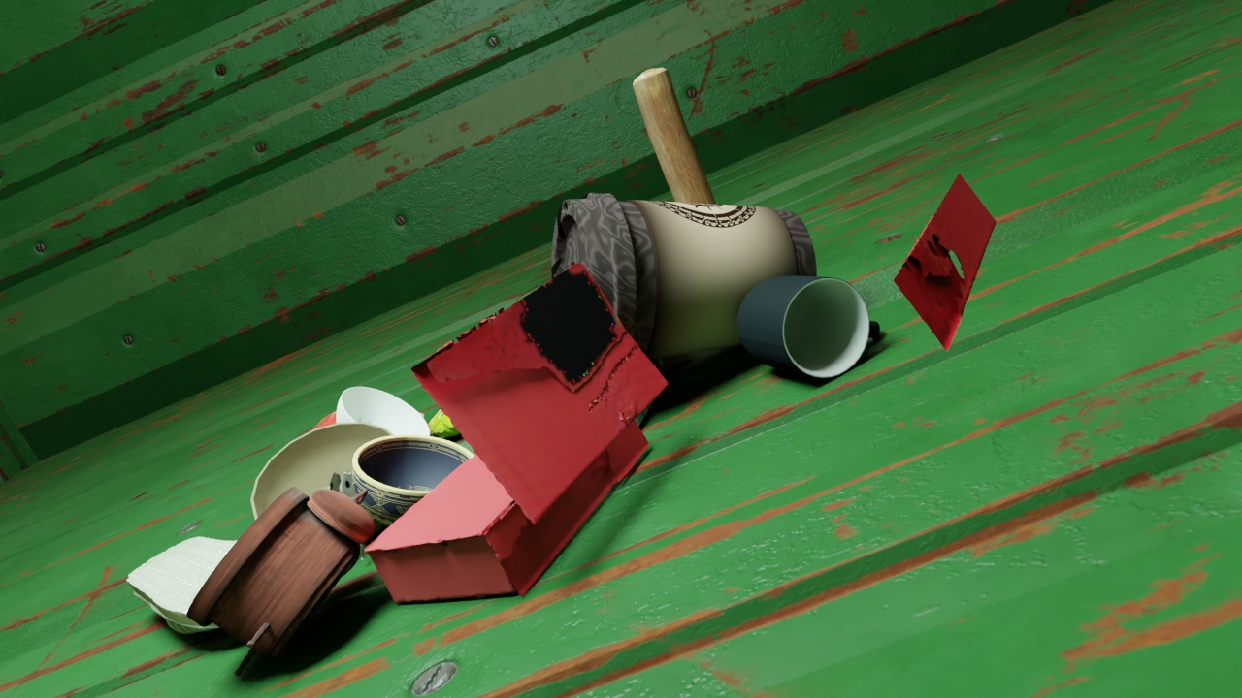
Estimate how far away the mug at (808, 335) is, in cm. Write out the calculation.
Edge pixels: (737, 328), (878, 328)
True span across the line of sight ~ 12.5 cm
Span in the image = 878 - 737 = 141 px
Focal length ~ 890 px
Distance from the camera = focal length * true span / span in the image = 890 * 12.5 / 141 = 78.9 cm
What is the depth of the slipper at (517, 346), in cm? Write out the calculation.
Edge pixels: (457, 369), (565, 369)
True span across the line of sight ~ 13.8 cm
Span in the image = 565 - 457 = 108 px
Distance from the camera = focal length * true span / span in the image = 890 * 13.8 / 108 = 113.7 cm
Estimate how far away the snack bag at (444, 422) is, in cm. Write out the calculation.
Edge pixels: (439, 408), (459, 436)
True span across the line of sight ~ 4.4 cm
Span in the image = sqrt((459 - 439)**2 + (436 - 408)**2) = 34 px
Distance from the camera = focal length * true span / span in the image = 890 * 4.4 / 34 = 115.2 cm
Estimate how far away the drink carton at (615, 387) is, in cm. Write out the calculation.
Edge pixels: (586, 413), (648, 358)
True span across the line of sight ~ 8.2 cm
Span in the image = sqrt((648 - 586)**2 + (413 - 358)**2) = 83 px
Distance from the camera = focal length * true span / span in the image = 890 * 8.2 / 83 = 87.9 cm
